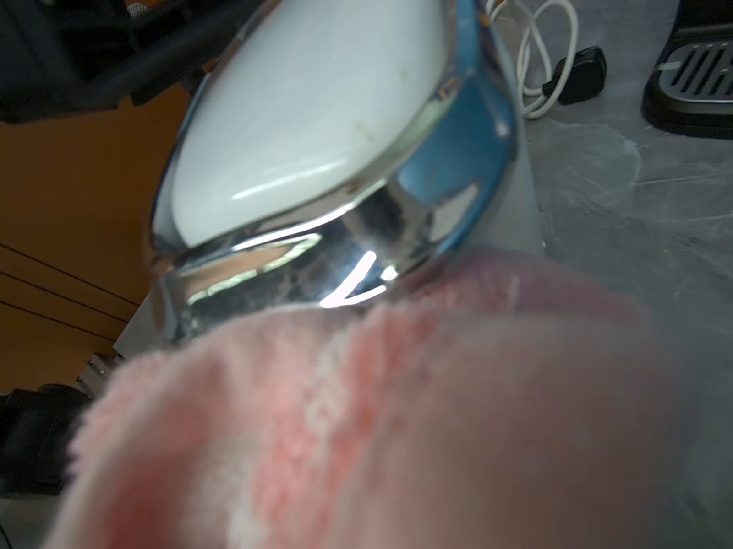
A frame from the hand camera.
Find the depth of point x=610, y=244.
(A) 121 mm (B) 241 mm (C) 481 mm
(B) 241 mm
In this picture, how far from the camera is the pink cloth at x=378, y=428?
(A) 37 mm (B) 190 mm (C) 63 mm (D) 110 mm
(C) 63 mm
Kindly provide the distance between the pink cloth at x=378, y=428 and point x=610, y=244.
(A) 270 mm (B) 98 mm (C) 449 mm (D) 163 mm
(A) 270 mm
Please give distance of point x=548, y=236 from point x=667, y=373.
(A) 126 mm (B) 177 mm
(A) 126 mm
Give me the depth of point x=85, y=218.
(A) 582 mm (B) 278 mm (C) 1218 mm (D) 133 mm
(A) 582 mm
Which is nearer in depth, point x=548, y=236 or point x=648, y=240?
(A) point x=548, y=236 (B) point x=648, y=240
(B) point x=648, y=240
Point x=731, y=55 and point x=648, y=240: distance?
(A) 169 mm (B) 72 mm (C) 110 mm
(A) 169 mm
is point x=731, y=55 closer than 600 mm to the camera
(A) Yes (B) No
(A) Yes
